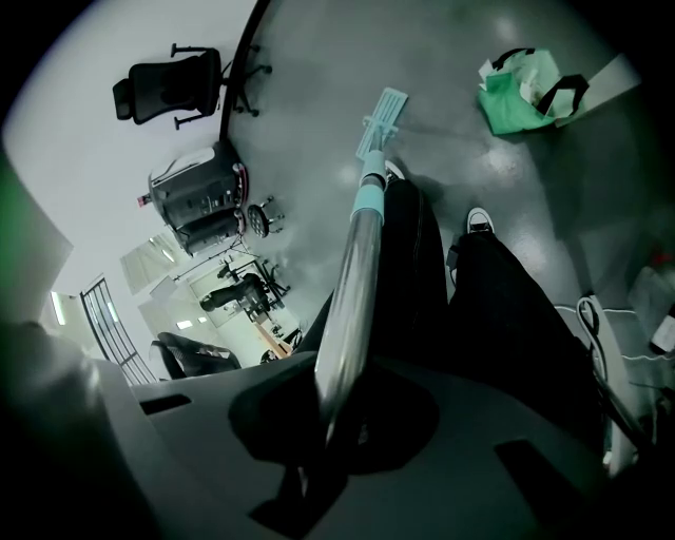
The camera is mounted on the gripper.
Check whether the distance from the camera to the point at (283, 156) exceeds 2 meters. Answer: No.
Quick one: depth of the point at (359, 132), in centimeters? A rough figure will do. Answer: The camera is 64 centimeters from the point at (359, 132).
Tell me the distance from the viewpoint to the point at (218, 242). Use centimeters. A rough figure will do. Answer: 228 centimeters.
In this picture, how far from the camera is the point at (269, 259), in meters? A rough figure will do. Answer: Depth: 2.37 meters.
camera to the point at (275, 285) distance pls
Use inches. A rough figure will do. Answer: 95 inches from the camera.
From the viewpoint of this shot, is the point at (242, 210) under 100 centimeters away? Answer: No.
